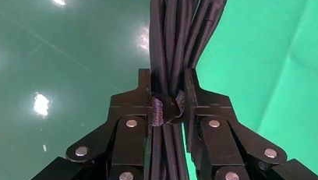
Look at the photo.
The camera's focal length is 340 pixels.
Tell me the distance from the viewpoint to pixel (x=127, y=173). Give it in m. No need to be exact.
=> 0.10 m.
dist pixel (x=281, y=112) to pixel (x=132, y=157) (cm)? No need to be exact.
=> 24 cm.
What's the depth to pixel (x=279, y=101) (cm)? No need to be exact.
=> 31 cm.
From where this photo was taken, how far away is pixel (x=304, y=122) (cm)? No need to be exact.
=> 30 cm.
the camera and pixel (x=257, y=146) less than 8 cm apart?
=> Nope.
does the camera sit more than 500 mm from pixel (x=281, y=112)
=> Nope.
